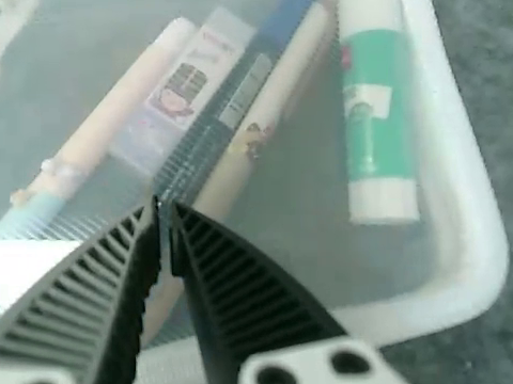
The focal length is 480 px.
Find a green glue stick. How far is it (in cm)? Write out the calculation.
Pixel: (382, 184)
Edge pixels: (344, 99), (406, 95)
Size in the image = sqrt((406 - 344)^2 + (99 - 95)^2) = 62 px
Real size: about 1.9 cm
Depth = focal length * real size / size in the image = 480 * 1.9 / 62 = 14.7 cm
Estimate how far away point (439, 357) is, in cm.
13.4
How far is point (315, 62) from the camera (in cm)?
15.8
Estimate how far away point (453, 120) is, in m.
0.149
